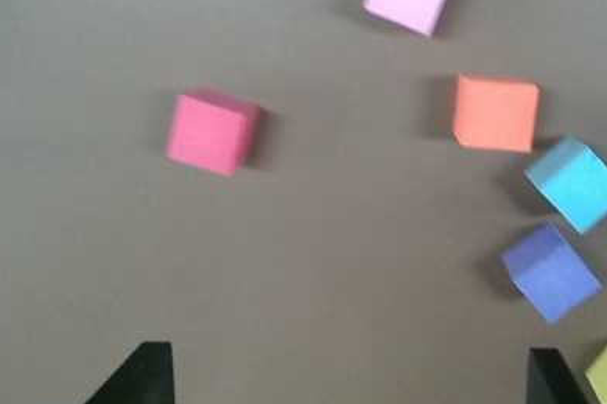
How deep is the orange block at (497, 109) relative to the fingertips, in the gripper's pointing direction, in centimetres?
37.4 centimetres in the pointing direction.
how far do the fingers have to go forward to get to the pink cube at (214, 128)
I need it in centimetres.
The pink cube at (214, 128): 37.7 centimetres.
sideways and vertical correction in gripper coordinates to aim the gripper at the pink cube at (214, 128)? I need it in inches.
In gripper coordinates, pointing the fingers straight at the pink cube at (214, 128) calls for a shift of 5.8 inches to the left and 2.0 inches up.
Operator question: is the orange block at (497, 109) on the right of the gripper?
yep
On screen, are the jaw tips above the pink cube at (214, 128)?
Nope.
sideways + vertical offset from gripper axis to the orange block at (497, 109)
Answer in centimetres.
Go 10.4 centimetres to the right and 6.6 centimetres up.
